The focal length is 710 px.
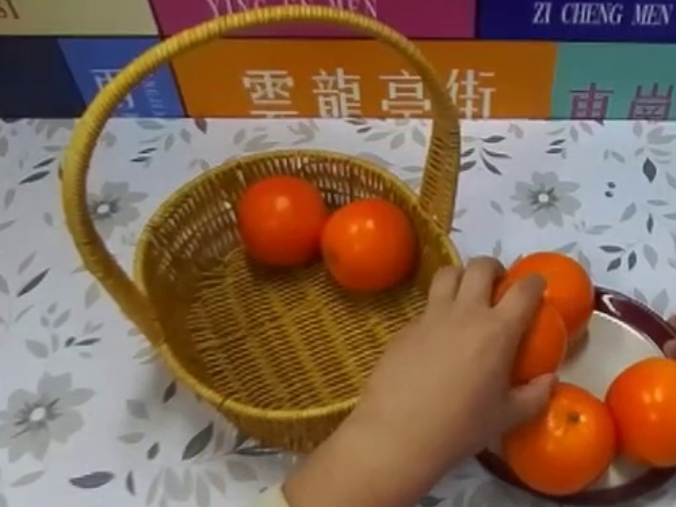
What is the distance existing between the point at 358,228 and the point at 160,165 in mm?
286

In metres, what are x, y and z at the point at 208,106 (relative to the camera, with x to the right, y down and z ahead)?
(-0.133, -0.153, 0.829)

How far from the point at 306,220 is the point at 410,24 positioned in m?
0.247

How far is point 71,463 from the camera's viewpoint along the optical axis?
0.562m

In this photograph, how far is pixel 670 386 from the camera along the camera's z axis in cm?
45.5

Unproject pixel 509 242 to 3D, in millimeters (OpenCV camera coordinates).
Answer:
(162, -12, 666)

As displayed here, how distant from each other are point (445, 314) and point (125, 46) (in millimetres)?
539

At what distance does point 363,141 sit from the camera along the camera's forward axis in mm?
791

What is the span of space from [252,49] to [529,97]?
0.959 feet

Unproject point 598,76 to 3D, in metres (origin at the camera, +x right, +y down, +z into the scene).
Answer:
(0.272, -0.186, 0.740)

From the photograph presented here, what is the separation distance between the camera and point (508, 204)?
0.698m

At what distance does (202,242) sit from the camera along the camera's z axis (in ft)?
2.169

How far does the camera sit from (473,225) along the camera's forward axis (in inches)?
26.90

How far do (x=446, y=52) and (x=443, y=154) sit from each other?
0.251m

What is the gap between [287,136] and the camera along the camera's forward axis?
0.804 m

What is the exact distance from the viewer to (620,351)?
0.559 metres

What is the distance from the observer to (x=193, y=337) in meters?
0.619
